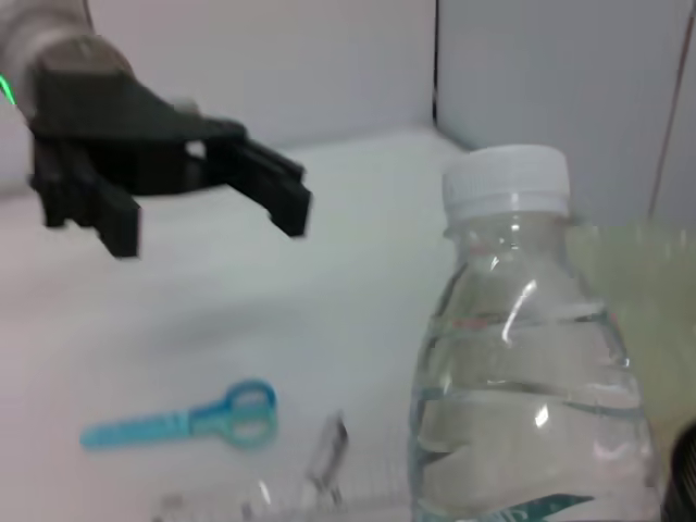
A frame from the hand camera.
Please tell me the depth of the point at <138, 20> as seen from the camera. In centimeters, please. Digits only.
70.5

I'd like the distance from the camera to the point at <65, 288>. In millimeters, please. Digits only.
573

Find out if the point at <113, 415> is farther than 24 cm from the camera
Yep.

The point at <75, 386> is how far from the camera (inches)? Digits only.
18.3

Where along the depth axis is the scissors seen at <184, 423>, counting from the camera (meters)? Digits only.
0.419

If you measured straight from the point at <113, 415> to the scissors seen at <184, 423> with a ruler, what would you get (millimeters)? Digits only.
55

